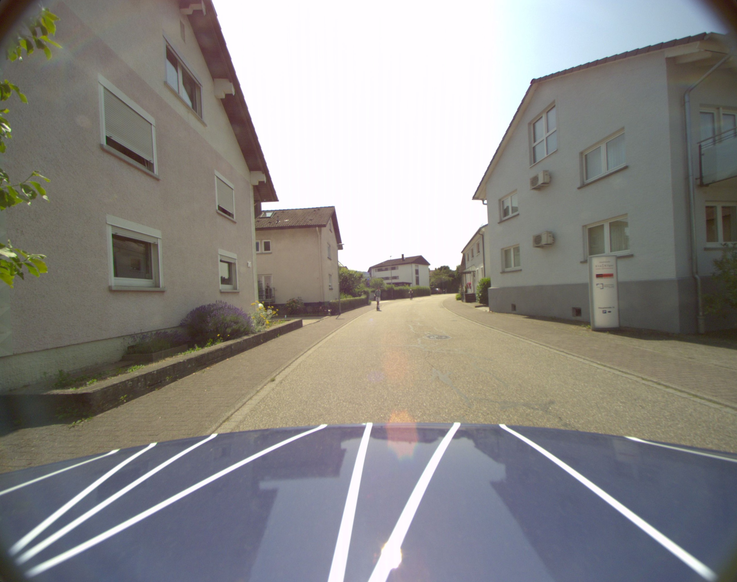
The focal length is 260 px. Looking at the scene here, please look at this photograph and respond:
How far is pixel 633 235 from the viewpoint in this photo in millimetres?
7895

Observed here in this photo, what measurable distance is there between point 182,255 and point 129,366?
3.12m

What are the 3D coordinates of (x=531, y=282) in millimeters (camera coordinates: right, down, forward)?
(7555, -535, 12090)

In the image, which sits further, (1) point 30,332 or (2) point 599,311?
(2) point 599,311

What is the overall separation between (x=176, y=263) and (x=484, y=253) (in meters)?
20.0

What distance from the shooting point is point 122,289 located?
208 inches

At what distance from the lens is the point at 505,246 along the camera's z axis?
13883 mm

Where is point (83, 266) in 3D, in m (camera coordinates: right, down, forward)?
(-4.93, -0.47, 4.45)

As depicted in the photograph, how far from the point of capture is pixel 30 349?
370 centimetres

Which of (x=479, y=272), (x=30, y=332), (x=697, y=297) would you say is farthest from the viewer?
(x=479, y=272)

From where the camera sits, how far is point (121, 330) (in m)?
5.08

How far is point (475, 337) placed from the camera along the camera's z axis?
9.42 meters

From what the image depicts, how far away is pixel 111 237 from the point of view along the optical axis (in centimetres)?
498

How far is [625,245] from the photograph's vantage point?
856 centimetres

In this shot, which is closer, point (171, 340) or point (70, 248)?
point (70, 248)

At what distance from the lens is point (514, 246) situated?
43.0 feet

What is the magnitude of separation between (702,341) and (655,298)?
1.40 metres

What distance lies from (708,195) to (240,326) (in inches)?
526

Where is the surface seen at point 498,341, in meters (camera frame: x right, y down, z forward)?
(4.18, 1.55, 8.41)

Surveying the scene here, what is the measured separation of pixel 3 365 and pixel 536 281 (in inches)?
593

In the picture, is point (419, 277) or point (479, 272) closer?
point (479, 272)

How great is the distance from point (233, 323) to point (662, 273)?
12.0 metres

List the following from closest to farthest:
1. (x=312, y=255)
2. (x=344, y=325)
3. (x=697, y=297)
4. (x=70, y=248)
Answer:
(x=70, y=248), (x=697, y=297), (x=344, y=325), (x=312, y=255)
